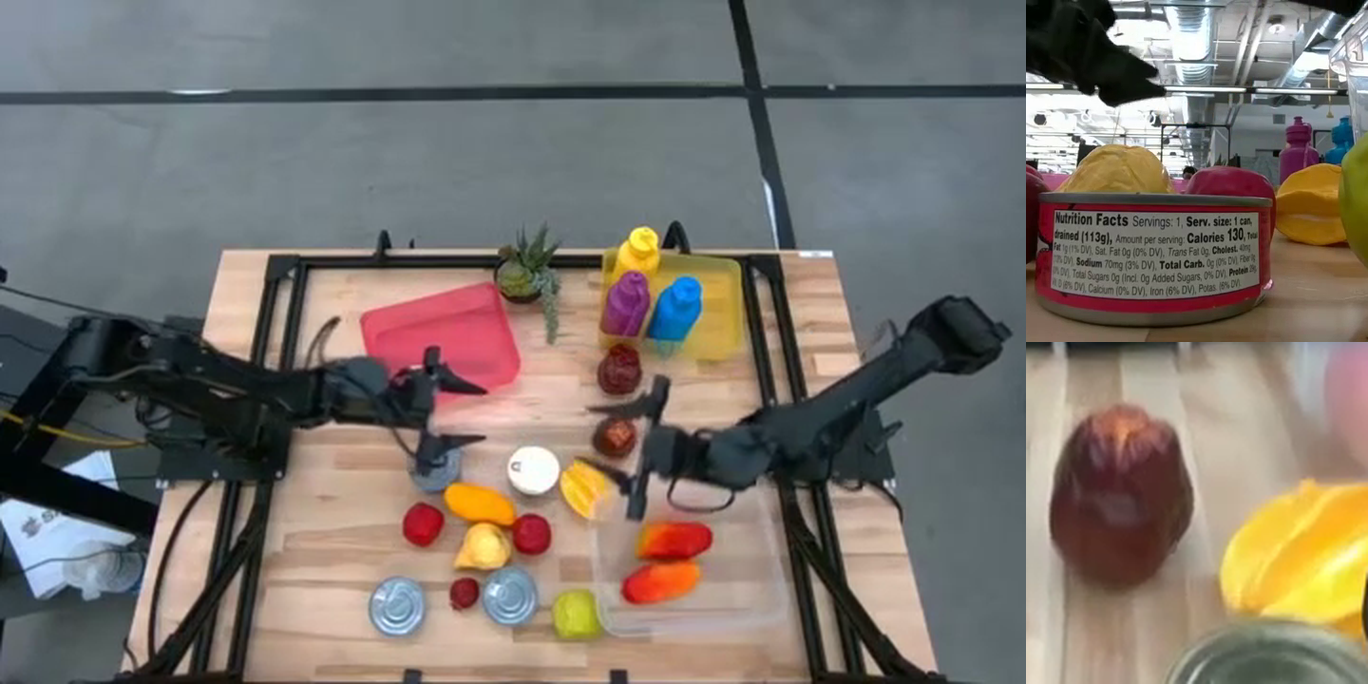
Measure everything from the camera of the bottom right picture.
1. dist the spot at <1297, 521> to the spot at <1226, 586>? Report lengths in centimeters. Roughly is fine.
4 cm
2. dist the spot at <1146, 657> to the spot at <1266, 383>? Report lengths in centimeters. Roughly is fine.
28 cm
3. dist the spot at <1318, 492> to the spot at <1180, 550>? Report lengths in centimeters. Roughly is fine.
8 cm
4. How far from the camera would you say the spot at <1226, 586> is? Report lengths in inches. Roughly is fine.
12 in
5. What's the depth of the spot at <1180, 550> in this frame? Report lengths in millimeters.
375 mm
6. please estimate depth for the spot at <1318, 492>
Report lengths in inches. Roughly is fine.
13 in
